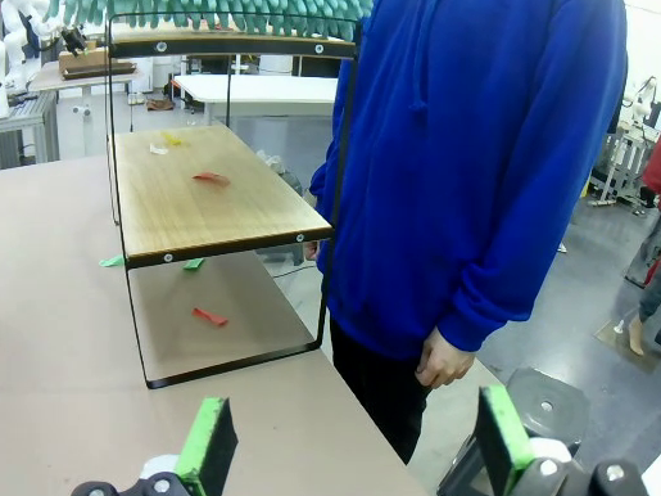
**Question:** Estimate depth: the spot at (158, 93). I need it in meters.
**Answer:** Roughly 5.54 metres.

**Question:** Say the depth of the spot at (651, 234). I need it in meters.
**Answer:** Estimated at 2.40 metres.

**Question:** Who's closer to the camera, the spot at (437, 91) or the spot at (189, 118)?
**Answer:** The closer one is the spot at (437, 91).

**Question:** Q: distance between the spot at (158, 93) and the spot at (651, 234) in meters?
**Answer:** Approximately 5.62 metres.

